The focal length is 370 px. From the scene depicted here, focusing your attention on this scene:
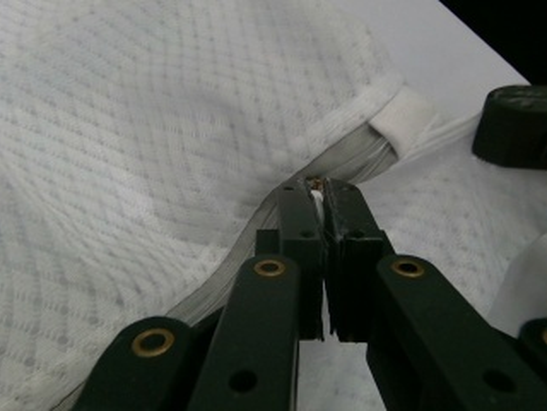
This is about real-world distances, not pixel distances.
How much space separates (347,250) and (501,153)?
8.5cm

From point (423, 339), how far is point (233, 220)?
9.9 centimetres

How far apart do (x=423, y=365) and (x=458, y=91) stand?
0.881 ft

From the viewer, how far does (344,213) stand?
0.09 m

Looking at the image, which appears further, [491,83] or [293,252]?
[491,83]

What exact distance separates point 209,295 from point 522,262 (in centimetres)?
18.7

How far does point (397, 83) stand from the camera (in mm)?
113

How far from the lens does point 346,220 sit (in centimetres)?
8.7

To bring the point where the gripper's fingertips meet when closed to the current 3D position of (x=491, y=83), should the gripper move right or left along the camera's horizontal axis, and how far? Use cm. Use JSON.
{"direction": "right", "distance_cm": 16.5}

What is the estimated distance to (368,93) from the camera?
11.2cm

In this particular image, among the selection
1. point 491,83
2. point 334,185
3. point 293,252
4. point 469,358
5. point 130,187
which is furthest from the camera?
point 491,83

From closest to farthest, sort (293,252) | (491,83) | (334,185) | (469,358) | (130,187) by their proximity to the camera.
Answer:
1. (469,358)
2. (293,252)
3. (334,185)
4. (130,187)
5. (491,83)

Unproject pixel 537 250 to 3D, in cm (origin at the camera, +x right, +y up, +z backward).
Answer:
(16.1, -2.8, -22.1)

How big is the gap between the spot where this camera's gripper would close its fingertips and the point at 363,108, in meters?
0.04

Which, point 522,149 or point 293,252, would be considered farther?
point 522,149

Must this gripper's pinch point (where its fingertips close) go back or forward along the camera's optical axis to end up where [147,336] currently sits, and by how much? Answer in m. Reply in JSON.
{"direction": "back", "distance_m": 0.054}

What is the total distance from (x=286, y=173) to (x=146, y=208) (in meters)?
0.07

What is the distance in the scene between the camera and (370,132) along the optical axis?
114 millimetres

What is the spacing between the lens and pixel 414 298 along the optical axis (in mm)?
62

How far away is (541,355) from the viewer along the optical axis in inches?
2.04

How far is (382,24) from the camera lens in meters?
0.27

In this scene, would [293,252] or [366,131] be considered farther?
[366,131]

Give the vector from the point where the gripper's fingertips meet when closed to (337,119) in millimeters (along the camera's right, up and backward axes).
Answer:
(9, 35, -3)

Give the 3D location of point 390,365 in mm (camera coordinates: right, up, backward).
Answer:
(23, -31, -71)

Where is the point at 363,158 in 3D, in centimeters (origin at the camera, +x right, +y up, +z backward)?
(2.9, 1.5, -12.1)

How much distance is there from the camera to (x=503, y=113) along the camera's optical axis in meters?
0.12
